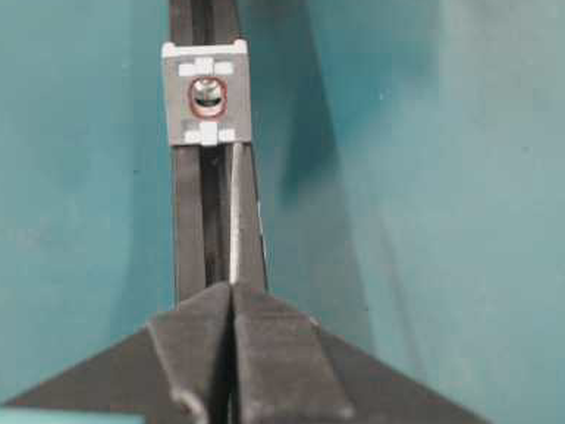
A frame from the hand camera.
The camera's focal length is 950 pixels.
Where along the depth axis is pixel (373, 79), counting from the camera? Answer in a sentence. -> The z-distance from the camera to pixel (373, 79) is 31.1 cm.
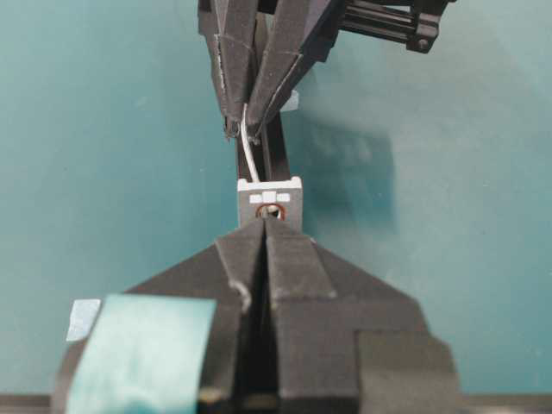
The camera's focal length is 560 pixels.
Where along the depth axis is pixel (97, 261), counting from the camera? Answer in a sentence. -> The z-distance from the camera to pixel (97, 261) is 22.5 cm.
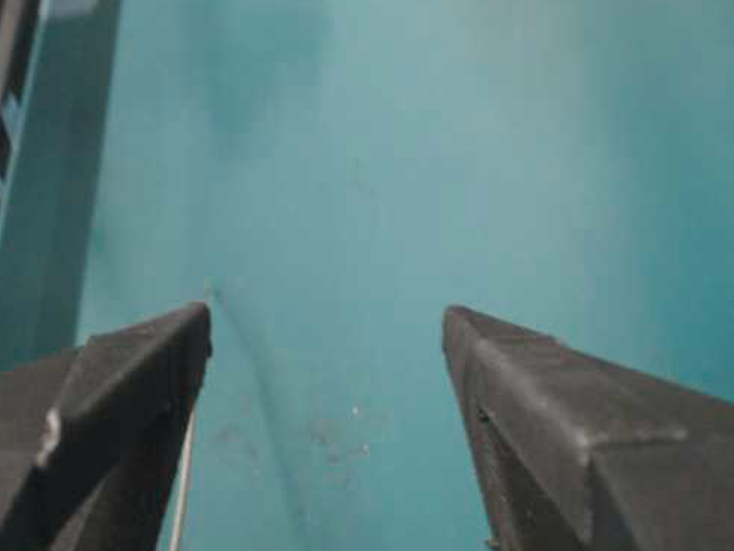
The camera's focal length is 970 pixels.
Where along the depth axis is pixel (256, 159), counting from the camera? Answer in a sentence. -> The z-distance from the camera to pixel (256, 159) is 38.2 cm.
